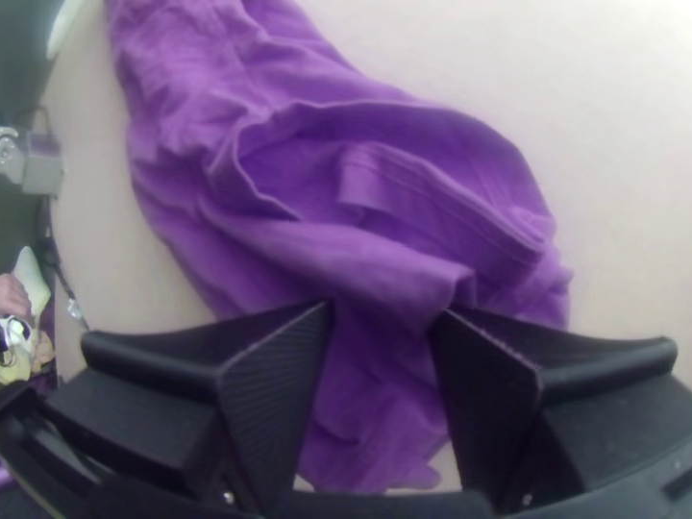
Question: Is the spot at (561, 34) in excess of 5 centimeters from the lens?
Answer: yes

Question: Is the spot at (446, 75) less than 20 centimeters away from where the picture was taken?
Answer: yes

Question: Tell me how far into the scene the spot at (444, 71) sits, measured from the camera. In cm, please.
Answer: 13.3 centimeters

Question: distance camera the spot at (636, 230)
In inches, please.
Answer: 4.3 inches

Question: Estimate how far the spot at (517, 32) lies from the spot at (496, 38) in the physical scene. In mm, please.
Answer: 12 millimeters

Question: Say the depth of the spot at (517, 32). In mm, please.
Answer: 116 millimeters

